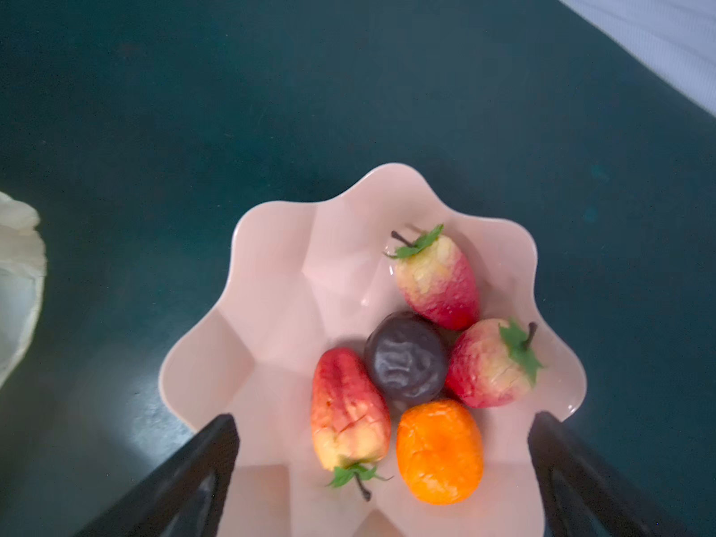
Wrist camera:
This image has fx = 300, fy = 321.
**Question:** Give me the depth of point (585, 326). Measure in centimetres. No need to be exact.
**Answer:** About 27 centimetres.

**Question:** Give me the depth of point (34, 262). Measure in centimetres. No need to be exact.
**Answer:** About 24 centimetres.

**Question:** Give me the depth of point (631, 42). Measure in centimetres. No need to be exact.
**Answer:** About 31 centimetres.

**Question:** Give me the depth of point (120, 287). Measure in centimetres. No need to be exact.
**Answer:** About 25 centimetres.

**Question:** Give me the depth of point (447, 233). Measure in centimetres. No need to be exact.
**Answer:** About 23 centimetres.

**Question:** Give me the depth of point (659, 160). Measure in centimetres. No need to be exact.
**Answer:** About 30 centimetres.

